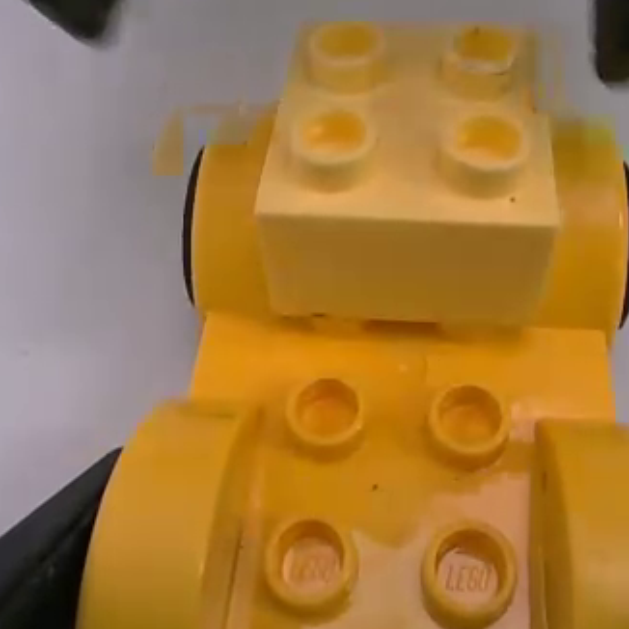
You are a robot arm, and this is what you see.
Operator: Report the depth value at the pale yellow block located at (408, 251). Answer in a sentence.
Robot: It's 0.084 meters away.
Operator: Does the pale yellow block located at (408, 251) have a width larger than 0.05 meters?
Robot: nope
